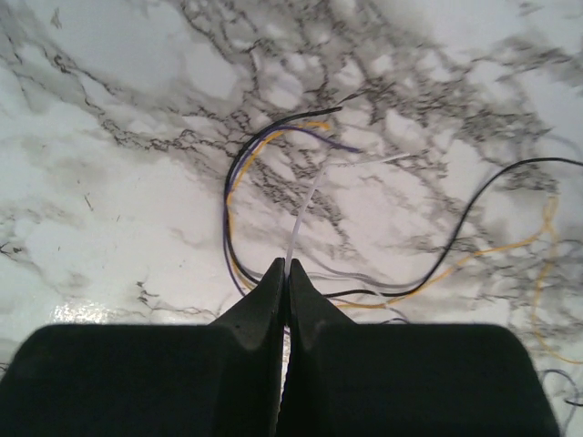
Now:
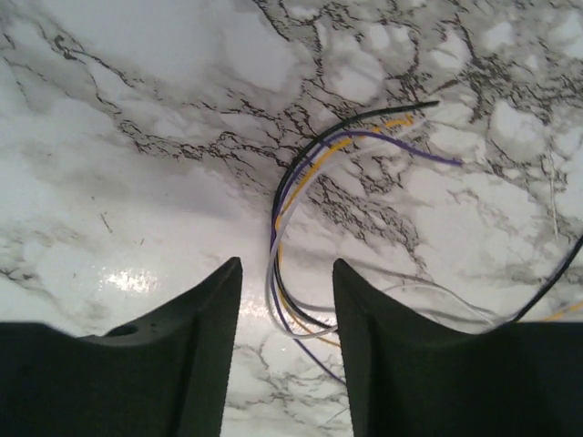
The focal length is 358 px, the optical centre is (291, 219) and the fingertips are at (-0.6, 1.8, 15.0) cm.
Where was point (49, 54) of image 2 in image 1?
[49, 68]
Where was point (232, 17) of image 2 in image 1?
[190, 46]
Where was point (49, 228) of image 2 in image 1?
[40, 207]
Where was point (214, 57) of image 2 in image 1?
[177, 74]
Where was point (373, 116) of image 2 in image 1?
[297, 118]
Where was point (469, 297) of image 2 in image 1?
[385, 263]
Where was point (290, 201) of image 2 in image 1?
[237, 184]
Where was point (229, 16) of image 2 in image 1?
[188, 45]
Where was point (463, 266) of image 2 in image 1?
[377, 237]
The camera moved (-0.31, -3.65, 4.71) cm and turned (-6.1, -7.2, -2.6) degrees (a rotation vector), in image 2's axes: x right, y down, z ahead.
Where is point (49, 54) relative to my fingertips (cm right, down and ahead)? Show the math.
In image 1: (49, 68)
Lens distortion: small
Without the rotation = (49, 68) rotated by (6.1, 7.2, 2.6) degrees = (107, 24)
Parallax in x = 107 - 49 = 58 px
Pixels from centre = 107 - 291 = -184 px
Depth = (focal length * move right - pixels from centre * move ahead) / parallax = (358 * (-0.31) - (-184) * 4.71) / 58 = (-110.98 - (-866.64)) / 58 = 755.66 / 58 = 13.0 cm
Right of the camera: about -8.9 cm
Down from the camera: about -6.1 cm
Offset = (right, down, depth) - fingertips = (-8.9, -6.1, 13.0) - (-0.6, 1.8, 15.0) = (-8.3, -7.9, -2.0) cm
Between the fingers? no
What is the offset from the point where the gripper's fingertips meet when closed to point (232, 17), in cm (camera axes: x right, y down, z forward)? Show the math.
In image 1: (190, 46)
Lens distortion: small
Without the rotation = (190, 46) rotated by (6.1, 7.2, 2.6) degrees = (242, -2)
Parallax in y = -2 - 17 = -19 px
Pixels from centre = -2 - 219 = -221 px
Depth = (focal length * move down - pixels from centre * move ahead) / parallax = (358 * (-3.65) - (-221) * 4.71) / (-19) = (-1306.7 - (-1040.91)) / (-19) = -265.79 / (-19) = 14.0 cm
Right of the camera = (x - centre x) * depth / focal length = (232 - 291) * 14.0 / 358 = -2.3 cm
Down from the camera = (y - centre y) * depth / focal length = (17 - 219) * 14.0 / 358 = -7.9 cm
Offset = (right, down, depth) - fingertips = (-2.3, -7.9, 14.0) - (-0.6, 1.8, 15.0) = (-1.7, -9.7, -1.0) cm
Between the fingers? no
